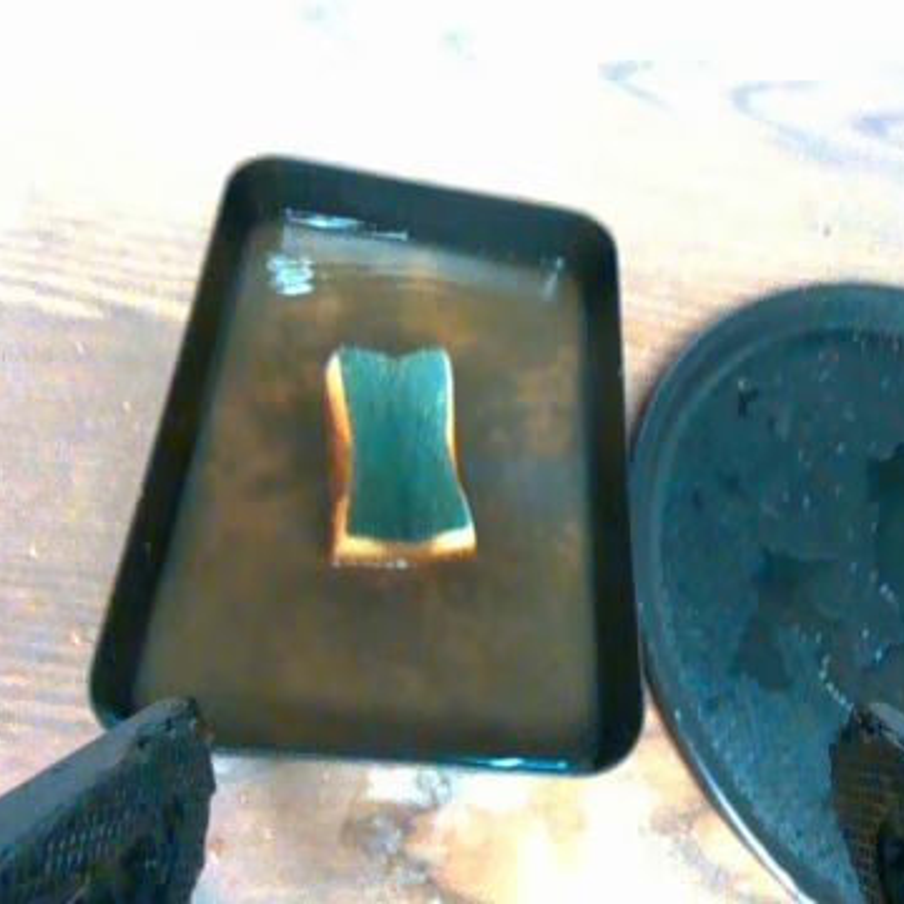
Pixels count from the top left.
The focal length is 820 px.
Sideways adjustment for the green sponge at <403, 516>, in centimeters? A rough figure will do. Left: 5 cm
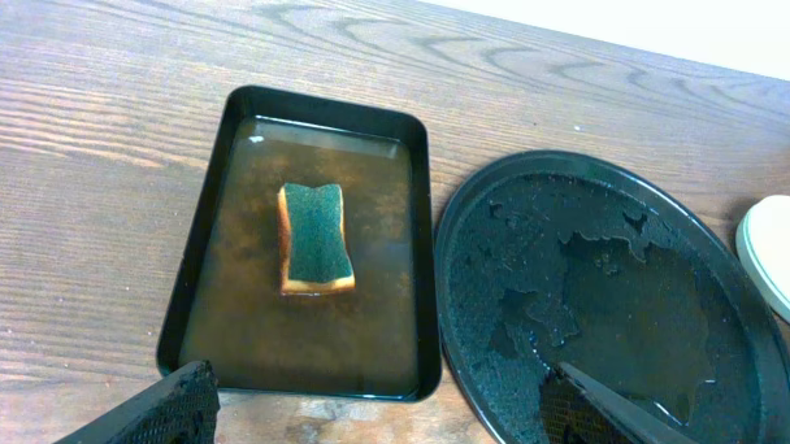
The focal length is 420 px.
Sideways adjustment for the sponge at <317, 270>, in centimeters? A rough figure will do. Left: 5 cm
